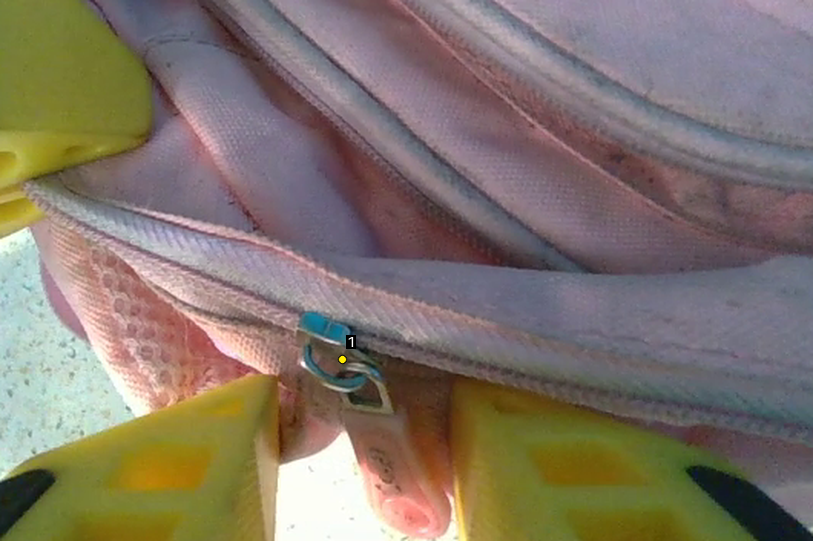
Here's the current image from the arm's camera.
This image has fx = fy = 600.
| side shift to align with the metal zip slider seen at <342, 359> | 0.3 cm left |
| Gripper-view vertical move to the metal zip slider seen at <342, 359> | up |
